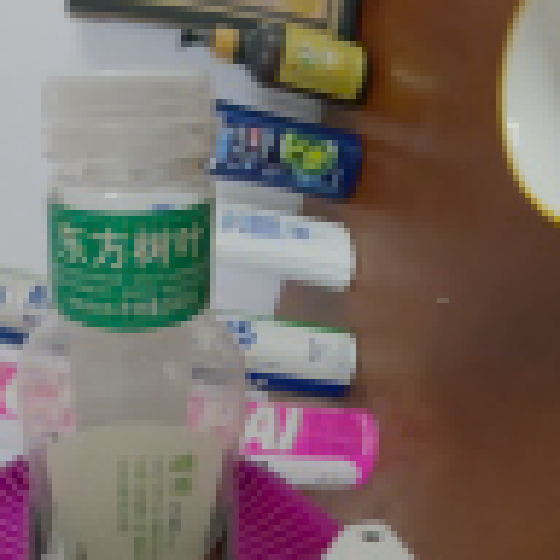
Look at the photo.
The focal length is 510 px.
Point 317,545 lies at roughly 99 mm from the camera.
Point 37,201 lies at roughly 613 mm from the camera.
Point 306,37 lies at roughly 482 mm from the camera.
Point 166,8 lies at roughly 521 mm from the camera.
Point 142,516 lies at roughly 97 mm from the camera.
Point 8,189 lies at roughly 598 mm from the camera.
